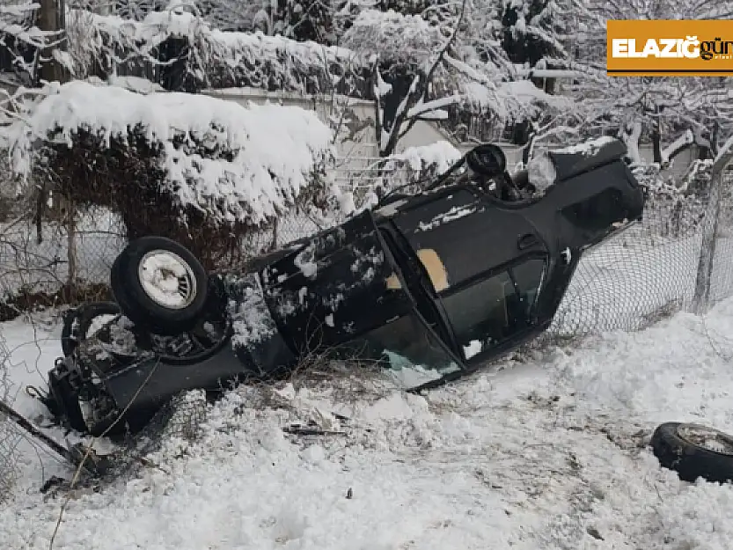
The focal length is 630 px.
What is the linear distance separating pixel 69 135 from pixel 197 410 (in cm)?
310

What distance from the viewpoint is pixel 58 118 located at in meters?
5.11

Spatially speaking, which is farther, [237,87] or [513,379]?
[237,87]

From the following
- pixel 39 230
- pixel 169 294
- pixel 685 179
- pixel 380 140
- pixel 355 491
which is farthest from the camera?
pixel 380 140

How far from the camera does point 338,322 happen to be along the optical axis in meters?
3.64

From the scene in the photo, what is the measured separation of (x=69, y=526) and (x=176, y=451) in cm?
60

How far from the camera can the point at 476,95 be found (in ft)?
46.2

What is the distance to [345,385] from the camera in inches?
142

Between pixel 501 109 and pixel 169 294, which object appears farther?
pixel 501 109

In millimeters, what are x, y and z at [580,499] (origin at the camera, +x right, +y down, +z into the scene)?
(959, 1012, 2920)

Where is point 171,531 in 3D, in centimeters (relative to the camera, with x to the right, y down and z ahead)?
(-75, 99, 238)

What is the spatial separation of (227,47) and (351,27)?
8.04 ft

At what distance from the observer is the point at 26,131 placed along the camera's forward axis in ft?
17.1

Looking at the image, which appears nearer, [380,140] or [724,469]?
[724,469]

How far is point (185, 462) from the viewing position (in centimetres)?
284

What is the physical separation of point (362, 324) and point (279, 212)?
109 inches

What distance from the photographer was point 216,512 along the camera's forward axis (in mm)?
2506

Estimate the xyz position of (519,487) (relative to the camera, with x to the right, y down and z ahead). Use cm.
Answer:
(69, 97, 292)

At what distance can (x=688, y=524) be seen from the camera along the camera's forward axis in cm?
278

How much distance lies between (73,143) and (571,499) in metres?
4.56

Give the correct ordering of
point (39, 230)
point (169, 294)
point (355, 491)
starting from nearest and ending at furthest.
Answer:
point (355, 491)
point (169, 294)
point (39, 230)

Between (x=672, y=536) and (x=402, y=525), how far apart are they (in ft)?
3.92

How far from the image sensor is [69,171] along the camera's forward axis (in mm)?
5263
